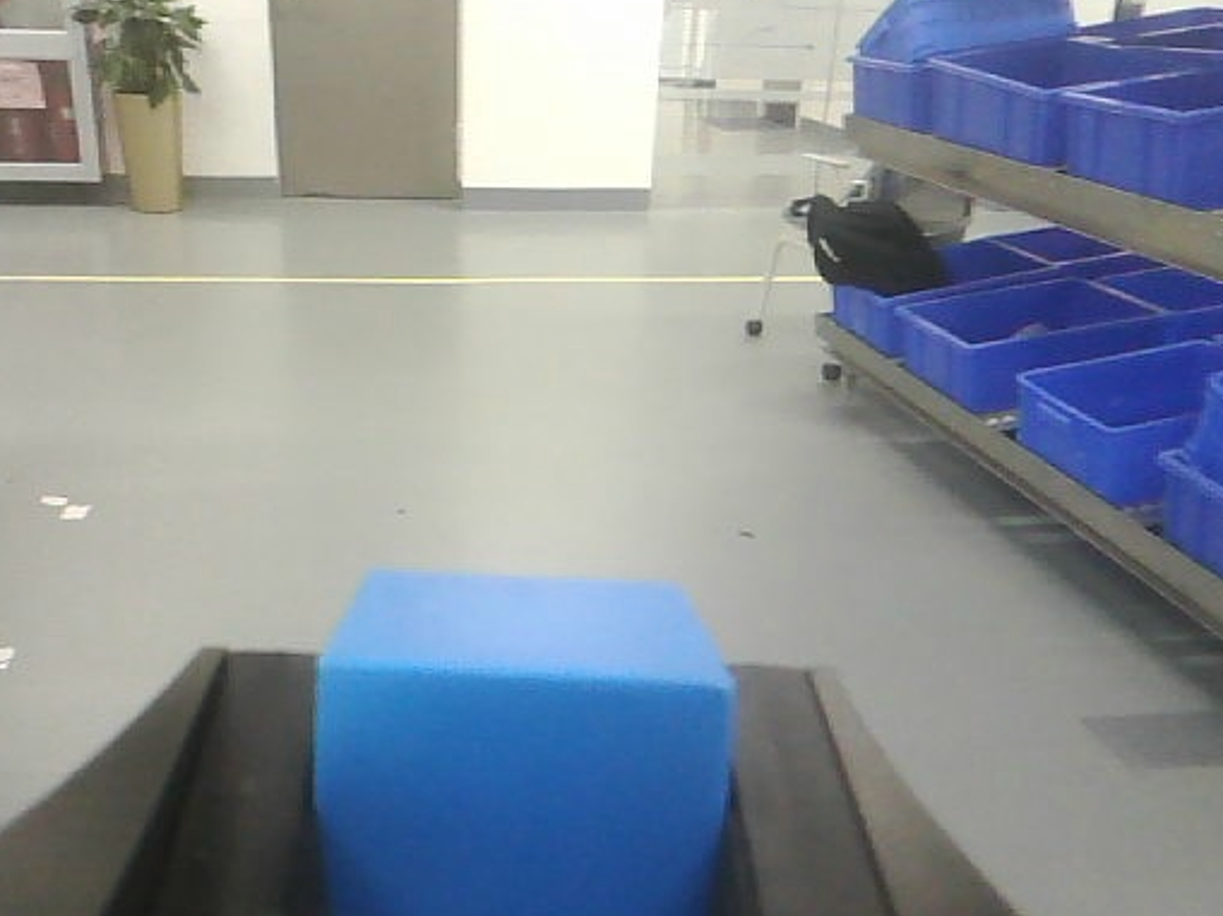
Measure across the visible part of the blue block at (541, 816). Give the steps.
True span ~ 3.3 cm
Edges: (317, 807), (720, 824)
Span in the image = sqrt((720 - 317)**2 + (824 - 807)**2) = 403 px
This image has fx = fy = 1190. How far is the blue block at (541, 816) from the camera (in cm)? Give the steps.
Distance from the camera = focal length * true span / span in the image = 1190 * 3.3 / 403 = 9.7 cm
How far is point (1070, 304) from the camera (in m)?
2.740
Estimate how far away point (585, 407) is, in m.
3.110
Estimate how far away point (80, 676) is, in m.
1.918
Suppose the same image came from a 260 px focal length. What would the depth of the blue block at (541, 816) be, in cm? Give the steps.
Distance from the camera = focal length * true span / span in the image = 260 * 3.3 / 403 = 2.1 cm
